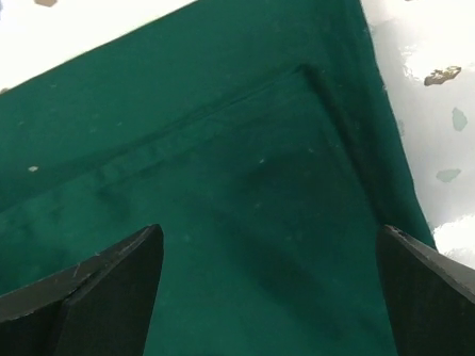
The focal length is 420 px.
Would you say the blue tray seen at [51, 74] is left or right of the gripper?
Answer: I don't see any blue tray in this image.
